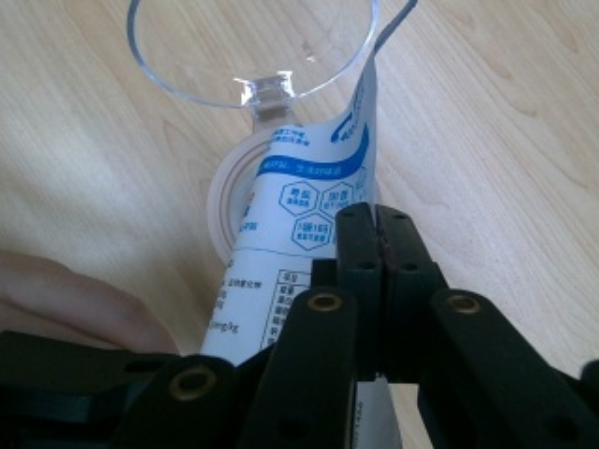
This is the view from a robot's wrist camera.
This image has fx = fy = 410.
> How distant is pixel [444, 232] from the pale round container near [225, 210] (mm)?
The distance is about 161 mm.
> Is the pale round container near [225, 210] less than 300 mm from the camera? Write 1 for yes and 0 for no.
1
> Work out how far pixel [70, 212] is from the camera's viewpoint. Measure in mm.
The depth is 274 mm.
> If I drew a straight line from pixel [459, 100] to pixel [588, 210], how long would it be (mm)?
Looks like 124 mm.
